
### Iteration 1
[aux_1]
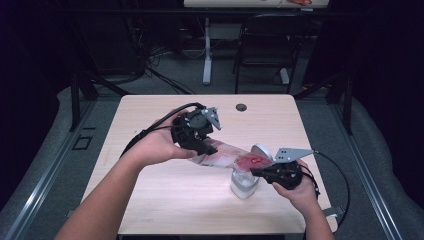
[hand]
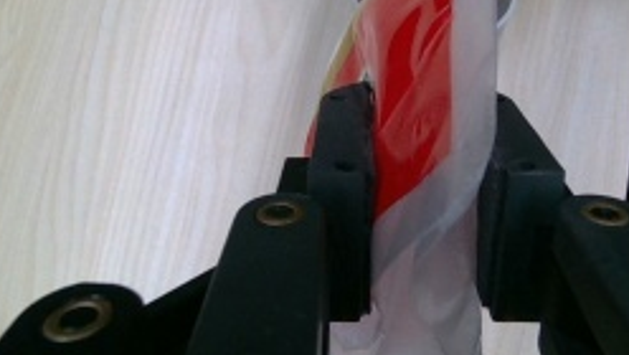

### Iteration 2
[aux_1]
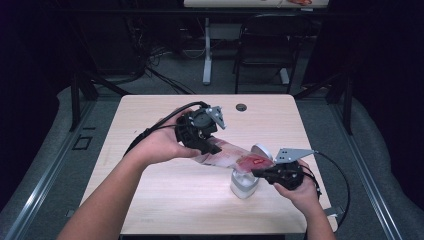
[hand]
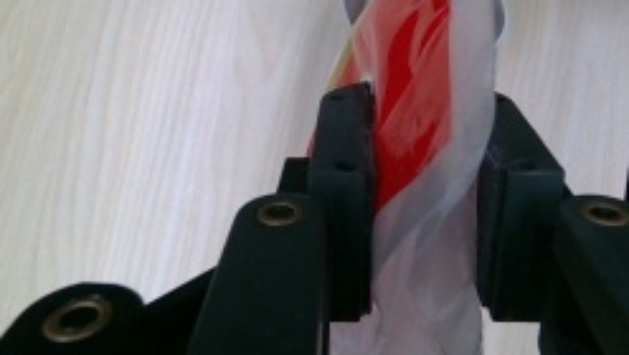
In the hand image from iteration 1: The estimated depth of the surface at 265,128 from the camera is 368 mm.
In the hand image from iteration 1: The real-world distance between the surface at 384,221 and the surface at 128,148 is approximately 322 mm.
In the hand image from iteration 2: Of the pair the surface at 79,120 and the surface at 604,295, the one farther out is the surface at 79,120.
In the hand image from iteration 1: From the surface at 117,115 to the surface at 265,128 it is 102 mm.
